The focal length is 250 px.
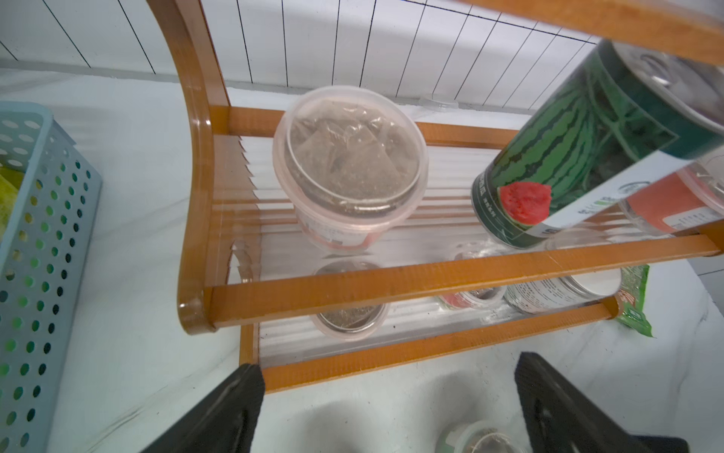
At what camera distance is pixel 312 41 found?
36.7 cm

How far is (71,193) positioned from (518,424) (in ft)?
1.743

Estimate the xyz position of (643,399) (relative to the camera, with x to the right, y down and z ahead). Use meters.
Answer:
(0.388, 0.229, 0.356)

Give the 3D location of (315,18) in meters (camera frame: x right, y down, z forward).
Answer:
(-0.072, -0.263, 0.343)

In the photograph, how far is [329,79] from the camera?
429mm

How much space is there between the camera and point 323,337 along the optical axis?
0.282 metres

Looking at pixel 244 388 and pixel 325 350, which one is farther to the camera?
pixel 325 350

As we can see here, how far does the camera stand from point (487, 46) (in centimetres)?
45.2

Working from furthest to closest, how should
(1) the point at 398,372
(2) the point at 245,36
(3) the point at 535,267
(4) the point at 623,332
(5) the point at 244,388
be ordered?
(4) the point at 623,332, (2) the point at 245,36, (1) the point at 398,372, (3) the point at 535,267, (5) the point at 244,388

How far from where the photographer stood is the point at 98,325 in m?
0.239

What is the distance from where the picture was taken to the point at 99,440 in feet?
0.685

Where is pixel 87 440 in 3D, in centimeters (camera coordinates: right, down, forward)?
(-23.1, 16.4, 20.7)

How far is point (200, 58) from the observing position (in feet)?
0.396

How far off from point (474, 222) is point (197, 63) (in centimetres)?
20.5

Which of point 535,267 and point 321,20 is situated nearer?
point 535,267

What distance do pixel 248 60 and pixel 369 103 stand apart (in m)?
0.334

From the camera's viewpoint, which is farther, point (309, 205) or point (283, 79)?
point (283, 79)

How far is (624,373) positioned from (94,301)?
660 mm

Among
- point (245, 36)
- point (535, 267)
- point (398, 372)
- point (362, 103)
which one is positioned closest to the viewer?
point (362, 103)

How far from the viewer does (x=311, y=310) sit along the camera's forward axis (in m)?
0.145

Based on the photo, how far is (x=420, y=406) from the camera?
282 mm

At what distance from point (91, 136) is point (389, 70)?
428 mm

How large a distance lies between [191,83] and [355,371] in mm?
258
